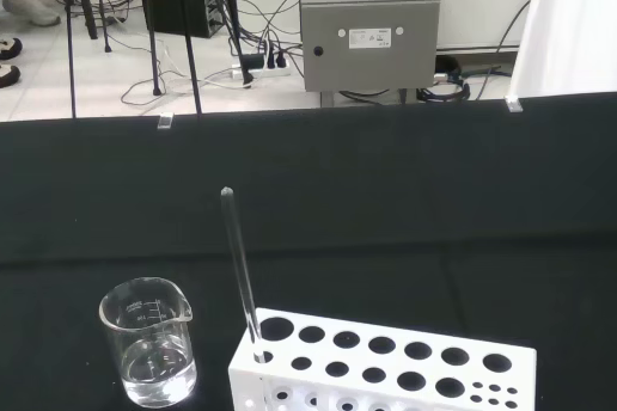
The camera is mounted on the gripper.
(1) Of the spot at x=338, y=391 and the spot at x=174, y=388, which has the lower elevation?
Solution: spot at x=174, y=388
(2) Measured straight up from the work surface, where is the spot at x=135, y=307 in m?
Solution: 0.070
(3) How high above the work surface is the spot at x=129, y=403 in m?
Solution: 0.000
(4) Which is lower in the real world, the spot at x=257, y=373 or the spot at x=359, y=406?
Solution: spot at x=359, y=406
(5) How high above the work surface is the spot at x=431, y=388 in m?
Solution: 0.089
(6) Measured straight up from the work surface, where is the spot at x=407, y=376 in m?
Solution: 0.078
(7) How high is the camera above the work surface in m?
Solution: 0.498
